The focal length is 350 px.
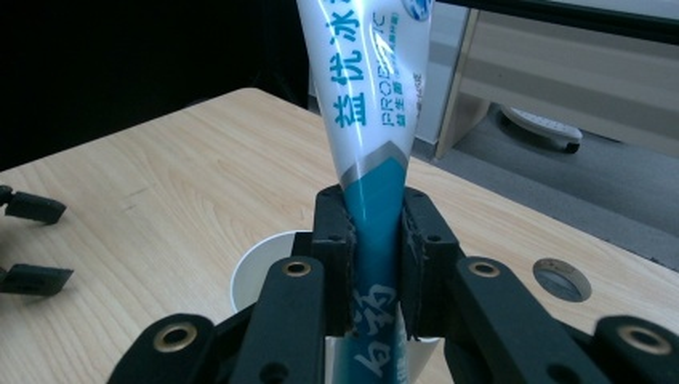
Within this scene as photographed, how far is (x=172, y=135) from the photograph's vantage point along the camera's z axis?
19.42 inches

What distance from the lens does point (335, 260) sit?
3.02 inches

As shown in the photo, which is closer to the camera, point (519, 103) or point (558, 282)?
point (558, 282)

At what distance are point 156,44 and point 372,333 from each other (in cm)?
141.1

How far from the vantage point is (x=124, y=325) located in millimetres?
272

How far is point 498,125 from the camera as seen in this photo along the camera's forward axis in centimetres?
192.5

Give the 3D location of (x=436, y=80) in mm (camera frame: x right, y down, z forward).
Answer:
(405, -461, 1444)

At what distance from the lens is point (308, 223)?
36.7 cm

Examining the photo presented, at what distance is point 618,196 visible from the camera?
4.853 ft

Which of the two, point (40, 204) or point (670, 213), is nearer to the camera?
point (40, 204)

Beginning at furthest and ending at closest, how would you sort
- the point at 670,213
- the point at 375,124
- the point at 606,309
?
the point at 670,213 → the point at 606,309 → the point at 375,124

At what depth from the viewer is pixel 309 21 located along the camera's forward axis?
0.293 feet

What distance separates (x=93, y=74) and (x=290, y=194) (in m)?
1.081

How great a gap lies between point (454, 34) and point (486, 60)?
15.5 cm

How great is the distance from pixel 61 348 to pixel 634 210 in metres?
1.824

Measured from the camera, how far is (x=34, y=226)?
349 millimetres

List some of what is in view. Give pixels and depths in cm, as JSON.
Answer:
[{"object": "tube", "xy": [369, 120], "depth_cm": 8.8}]

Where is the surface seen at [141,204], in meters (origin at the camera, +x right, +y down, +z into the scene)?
(-0.216, 0.014, 0.379)
